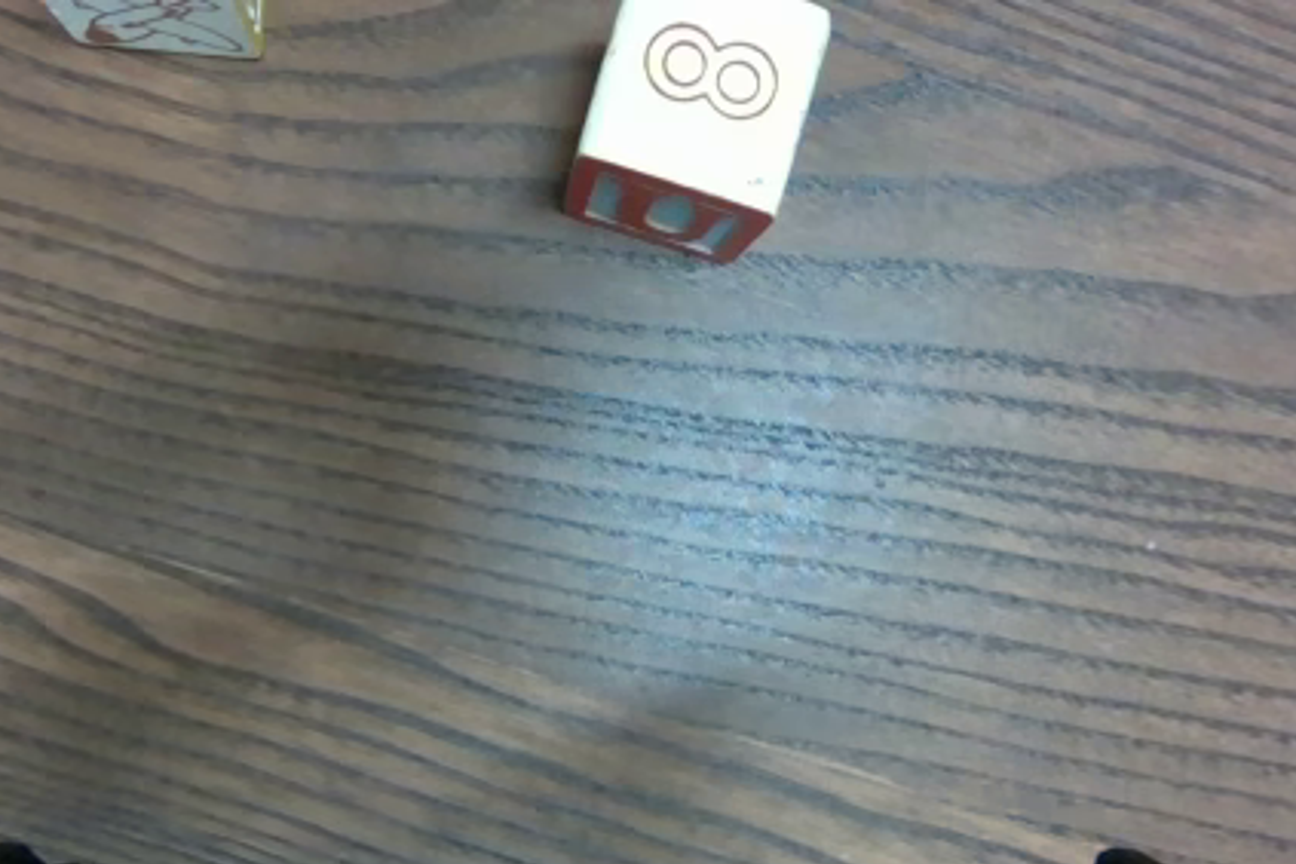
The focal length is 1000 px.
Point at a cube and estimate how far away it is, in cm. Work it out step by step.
Location: (709, 75)
Endpoints: (600, 84), (796, 142)
Apparent size = √((796 - 600)² + (142 - 84)²) = 204 px
Physical size ≈ 2.9 cm
Distance = focal length × physical size / apparent size = 1000 × 2.9 / 204 = 14.2 cm
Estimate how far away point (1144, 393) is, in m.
0.18
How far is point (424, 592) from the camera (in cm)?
17.1
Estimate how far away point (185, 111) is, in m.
0.17
